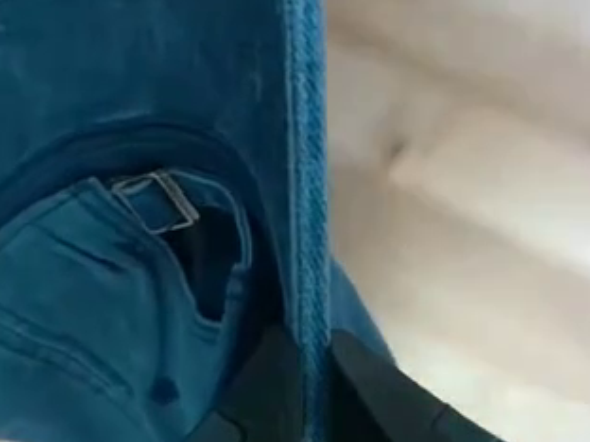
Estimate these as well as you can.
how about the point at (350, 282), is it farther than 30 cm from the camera No.
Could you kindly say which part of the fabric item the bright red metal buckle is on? The buckle is silver-coloured, not red; it's on the strap.
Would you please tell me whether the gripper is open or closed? Closed, on the fabric edge.
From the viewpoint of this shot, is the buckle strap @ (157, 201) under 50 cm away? Yes.
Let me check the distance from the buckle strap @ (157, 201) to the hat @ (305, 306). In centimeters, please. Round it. 11
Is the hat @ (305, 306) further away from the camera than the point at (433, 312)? No.
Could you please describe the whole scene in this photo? A blue fabric item that looks like a cap, with stitched seams and an adjustable strap with a buckle, fills the left side of the view. Dark gripper fingers are at the bottom, by a raised fabric edge. The background on the right is a blurry, pale beige surface.
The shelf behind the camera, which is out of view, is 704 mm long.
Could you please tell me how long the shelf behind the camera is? The shelf behind the camera is 704 mm long.
